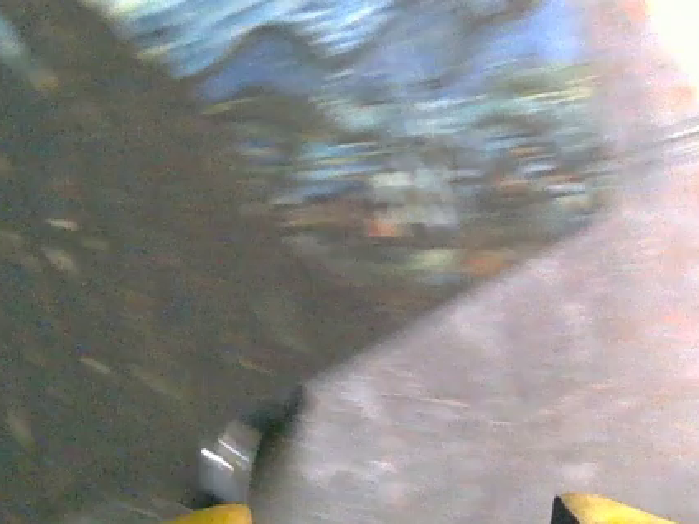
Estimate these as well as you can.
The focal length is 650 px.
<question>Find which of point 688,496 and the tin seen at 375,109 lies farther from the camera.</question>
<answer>Point 688,496</answer>
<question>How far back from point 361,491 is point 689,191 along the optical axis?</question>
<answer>About 0.322 meters</answer>
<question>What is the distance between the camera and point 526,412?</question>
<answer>About 0.245 meters</answer>
